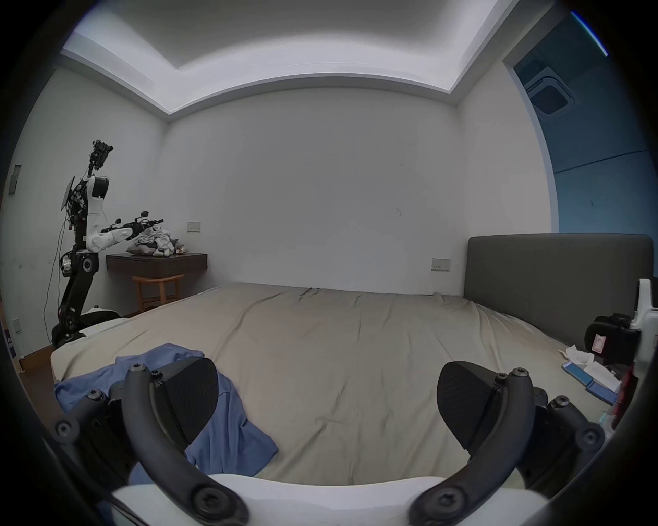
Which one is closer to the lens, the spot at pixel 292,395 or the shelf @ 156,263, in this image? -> spot at pixel 292,395
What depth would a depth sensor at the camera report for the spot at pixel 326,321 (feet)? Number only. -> 2.9
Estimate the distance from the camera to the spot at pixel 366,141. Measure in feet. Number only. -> 4.5
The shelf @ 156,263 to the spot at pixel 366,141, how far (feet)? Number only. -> 5.9
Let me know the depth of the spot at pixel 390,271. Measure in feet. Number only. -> 4.8
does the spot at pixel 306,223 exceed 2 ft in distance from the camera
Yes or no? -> Yes
